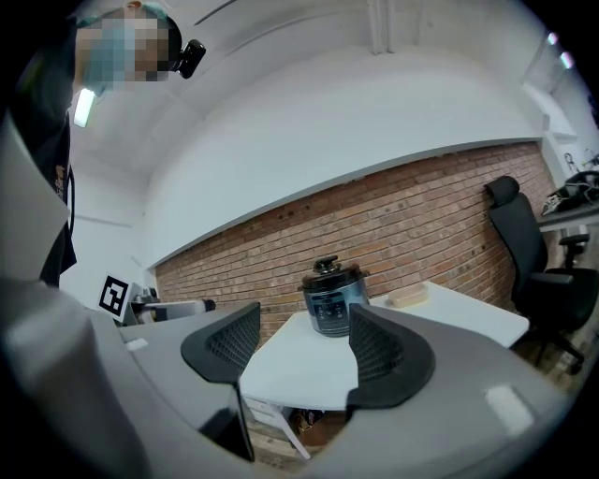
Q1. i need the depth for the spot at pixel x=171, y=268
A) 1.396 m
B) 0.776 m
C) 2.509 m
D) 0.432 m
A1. A)

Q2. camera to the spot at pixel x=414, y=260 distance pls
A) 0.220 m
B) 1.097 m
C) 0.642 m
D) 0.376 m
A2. C)

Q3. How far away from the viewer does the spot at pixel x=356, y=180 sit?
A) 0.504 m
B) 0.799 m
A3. B)

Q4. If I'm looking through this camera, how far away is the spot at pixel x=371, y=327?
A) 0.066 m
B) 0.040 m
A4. A)

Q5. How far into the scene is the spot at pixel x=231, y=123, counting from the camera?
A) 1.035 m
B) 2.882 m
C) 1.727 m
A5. A)

